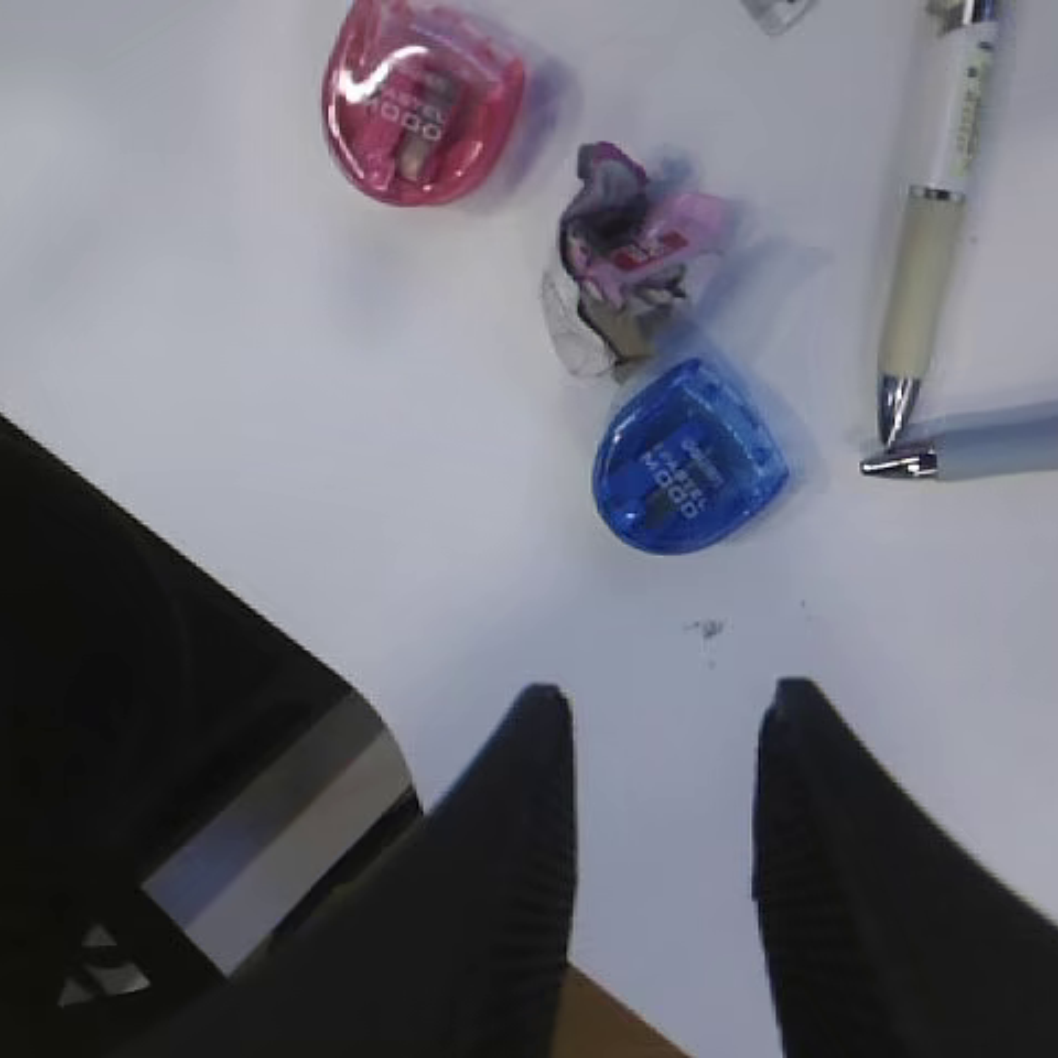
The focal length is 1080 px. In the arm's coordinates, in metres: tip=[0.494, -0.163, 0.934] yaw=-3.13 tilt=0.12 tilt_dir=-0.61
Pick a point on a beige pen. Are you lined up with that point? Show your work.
Beige pen: at (944, 111)
Spot straight below the gripper: (701, 408)
Gap right in the picture ≈ 0.049 m
Gap up in the picture ≈ 0.060 m
Picture right, in the arm's axes = (cos(yaw), sin(yaw)) = (cos(-3.13), sin(-3.13)) = (-1.000, -0.012)
Picture up, in the arm's axes = (-sin(yaw), cos(yaw)) = (0.012, -1.000)
Move = gap right * picture right + gap up * picture up = 0.049 * (-1.000, -0.012) + 0.060 * (0.012, -1.000) = (-0.048, -0.061) m
New position = tip + move = (0.494, -0.163) + (-0.048, -0.061) = (0.446, -0.224) m
Length of the move = sqrt((-0.048)^2 + (-0.061)^2) = 0.078 m
Lined up (within 0.02 m)? 0.078 >= 0.02, so no
